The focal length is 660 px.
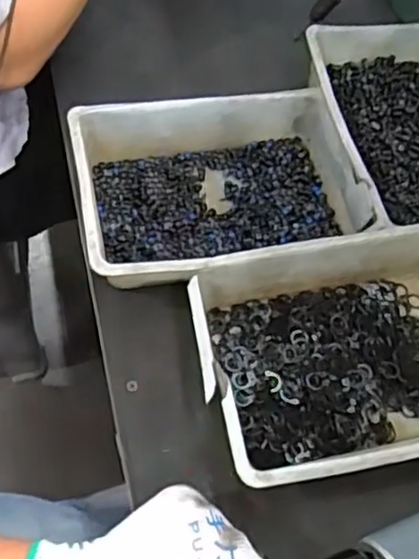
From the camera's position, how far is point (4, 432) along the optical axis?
117.8 cm

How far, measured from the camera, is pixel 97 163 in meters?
0.50

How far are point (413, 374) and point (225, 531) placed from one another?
0.617 ft

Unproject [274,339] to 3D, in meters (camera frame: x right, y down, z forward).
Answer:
(0.044, 0.039, 0.448)

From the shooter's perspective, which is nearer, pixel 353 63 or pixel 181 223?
pixel 181 223

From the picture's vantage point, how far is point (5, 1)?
0.46 meters

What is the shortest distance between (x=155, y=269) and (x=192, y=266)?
24 millimetres

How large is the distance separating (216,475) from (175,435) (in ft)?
0.11

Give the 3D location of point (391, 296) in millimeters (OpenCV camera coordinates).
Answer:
(131, 11, 482)

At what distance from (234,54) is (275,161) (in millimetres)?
161

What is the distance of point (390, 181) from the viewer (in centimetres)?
53.1

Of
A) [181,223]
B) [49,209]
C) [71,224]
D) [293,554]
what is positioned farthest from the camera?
[71,224]

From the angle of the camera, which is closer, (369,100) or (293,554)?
(293,554)

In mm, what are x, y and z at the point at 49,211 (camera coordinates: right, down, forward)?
(-175, -75, 705)

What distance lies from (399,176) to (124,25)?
12.03 inches

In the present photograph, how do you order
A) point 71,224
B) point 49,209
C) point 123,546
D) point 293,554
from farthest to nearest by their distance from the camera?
point 71,224 → point 49,209 → point 293,554 → point 123,546

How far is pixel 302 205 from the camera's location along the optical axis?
51.3 cm

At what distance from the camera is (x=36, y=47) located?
1.652 feet

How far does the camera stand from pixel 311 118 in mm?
530

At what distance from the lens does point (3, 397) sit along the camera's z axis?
118.4 centimetres

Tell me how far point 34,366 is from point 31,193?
600 millimetres

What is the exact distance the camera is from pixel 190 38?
63.5 centimetres

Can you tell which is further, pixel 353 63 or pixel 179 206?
pixel 353 63
